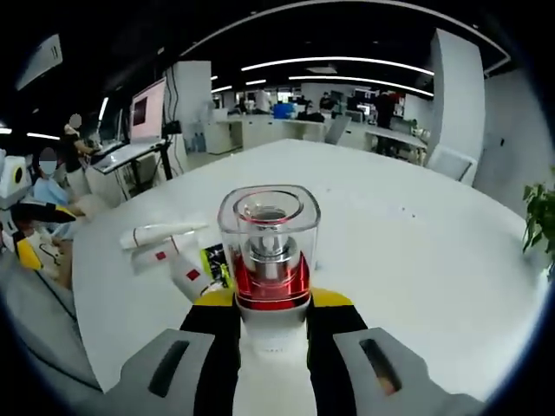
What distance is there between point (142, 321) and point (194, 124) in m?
4.472

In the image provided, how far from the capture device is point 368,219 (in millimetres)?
344

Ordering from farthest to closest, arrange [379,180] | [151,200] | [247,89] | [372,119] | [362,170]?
[247,89] > [372,119] > [362,170] > [379,180] > [151,200]

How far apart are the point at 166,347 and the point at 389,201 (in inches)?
19.53

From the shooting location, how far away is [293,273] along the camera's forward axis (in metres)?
0.074

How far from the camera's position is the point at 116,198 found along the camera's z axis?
1153 millimetres

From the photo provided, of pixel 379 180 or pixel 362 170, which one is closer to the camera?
pixel 379 180

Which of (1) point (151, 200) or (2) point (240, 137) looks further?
(2) point (240, 137)

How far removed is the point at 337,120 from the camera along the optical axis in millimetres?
1876

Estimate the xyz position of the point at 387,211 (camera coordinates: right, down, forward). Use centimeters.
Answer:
(26.0, 0.4, 36.8)

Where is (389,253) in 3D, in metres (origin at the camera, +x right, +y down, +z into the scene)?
(0.193, 0.074, 0.259)

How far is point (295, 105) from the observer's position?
2447mm

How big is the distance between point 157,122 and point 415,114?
5289mm

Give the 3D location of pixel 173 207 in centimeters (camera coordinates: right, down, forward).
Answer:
(-25.3, -0.5, 41.1)

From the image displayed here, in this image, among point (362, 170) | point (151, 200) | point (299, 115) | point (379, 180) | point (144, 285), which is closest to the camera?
point (144, 285)

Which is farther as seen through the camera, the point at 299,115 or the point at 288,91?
the point at 288,91

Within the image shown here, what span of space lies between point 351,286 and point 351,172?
44.8 cm

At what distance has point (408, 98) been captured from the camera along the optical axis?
10.397 ft

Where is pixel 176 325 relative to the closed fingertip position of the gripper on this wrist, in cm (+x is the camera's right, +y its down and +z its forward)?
(-13.1, 8.6, 4.0)

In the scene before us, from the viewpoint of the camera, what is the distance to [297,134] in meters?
2.680

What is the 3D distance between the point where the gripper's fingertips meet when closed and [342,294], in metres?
0.124

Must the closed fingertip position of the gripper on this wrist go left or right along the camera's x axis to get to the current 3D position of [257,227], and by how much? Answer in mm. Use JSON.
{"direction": "left", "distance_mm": 18}

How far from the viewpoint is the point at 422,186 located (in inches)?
19.24

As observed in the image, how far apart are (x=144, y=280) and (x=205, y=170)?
49.1 centimetres

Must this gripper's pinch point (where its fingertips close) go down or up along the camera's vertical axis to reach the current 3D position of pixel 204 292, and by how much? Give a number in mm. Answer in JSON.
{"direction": "down", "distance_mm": 40}

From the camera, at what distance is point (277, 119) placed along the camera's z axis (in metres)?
2.463

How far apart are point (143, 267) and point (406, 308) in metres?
0.401
